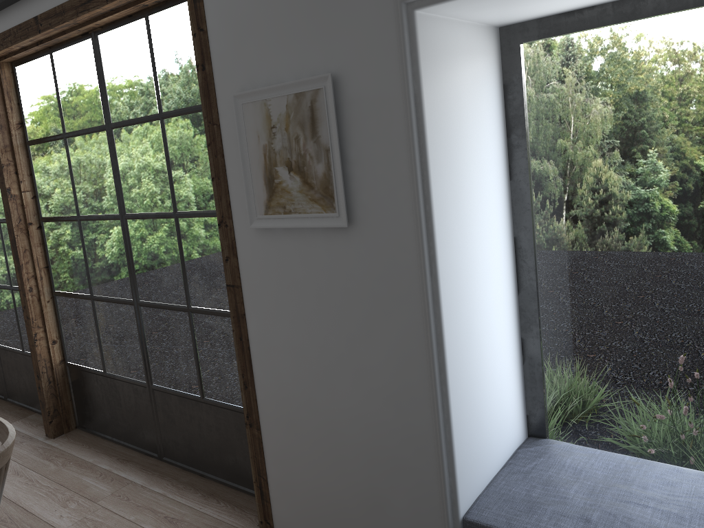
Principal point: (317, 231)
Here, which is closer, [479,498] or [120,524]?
[479,498]

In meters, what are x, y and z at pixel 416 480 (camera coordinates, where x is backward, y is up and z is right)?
(-1.93, -0.79, 0.32)

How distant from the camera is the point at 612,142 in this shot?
1.95 m

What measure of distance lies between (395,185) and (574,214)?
70 centimetres

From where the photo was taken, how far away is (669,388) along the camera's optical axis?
1968 millimetres

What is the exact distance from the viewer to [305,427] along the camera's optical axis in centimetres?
220

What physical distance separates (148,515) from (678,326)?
7.27 ft

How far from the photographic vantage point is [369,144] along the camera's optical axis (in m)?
1.81

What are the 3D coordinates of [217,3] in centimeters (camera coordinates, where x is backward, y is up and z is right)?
(-210, 79, -35)

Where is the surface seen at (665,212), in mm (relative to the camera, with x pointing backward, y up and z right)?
(-1885, 60, 1082)

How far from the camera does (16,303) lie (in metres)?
3.87

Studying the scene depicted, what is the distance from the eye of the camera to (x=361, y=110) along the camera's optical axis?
71.3 inches

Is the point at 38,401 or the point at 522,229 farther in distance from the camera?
the point at 38,401

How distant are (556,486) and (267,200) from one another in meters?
1.32

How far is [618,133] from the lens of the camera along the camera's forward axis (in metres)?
1.93

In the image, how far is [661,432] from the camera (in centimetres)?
201

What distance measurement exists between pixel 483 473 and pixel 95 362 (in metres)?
2.25

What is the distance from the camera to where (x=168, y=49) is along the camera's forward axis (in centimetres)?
252

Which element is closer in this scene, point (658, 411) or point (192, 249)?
point (658, 411)

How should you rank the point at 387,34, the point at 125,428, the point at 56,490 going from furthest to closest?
the point at 125,428 > the point at 56,490 > the point at 387,34

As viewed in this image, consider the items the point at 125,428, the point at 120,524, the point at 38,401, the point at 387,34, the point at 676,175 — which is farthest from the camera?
the point at 38,401

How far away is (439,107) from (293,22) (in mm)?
544

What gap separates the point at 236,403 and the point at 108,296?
0.98 m
